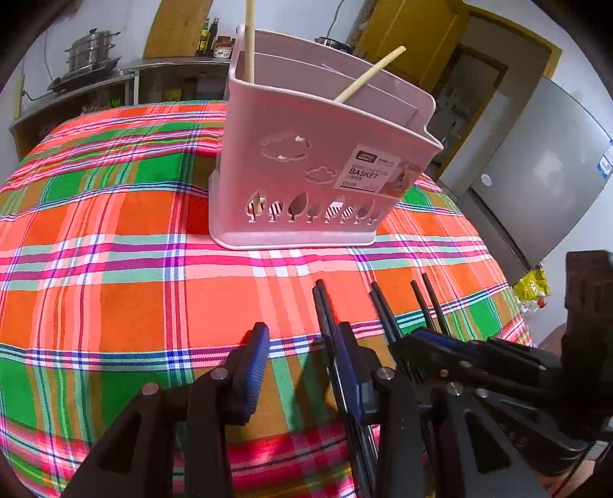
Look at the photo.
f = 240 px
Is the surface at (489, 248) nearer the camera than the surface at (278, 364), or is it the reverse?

The surface at (278, 364)

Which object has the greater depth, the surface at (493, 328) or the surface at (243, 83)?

The surface at (493, 328)

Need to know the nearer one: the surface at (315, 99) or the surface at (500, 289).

The surface at (315, 99)

